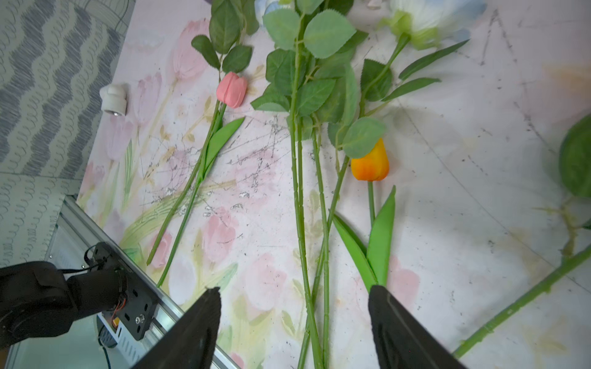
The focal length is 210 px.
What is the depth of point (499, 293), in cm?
17.2
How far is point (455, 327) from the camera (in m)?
0.181
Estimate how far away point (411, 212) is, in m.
0.205
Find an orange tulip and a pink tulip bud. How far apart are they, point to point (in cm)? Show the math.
Orange tulip: pixel (370, 168), depth: about 19.7 cm
Pink tulip bud: pixel (231, 91), depth: about 28.3 cm
Offset in the image plane: about 18.9 cm
Depth offset = 28.3 - 19.7 = 8.6 cm
Total distance = sqrt(offset in the image plane^2 + depth offset^2) = sqrt(18.9^2 + 8.6^2) = 20.8 cm
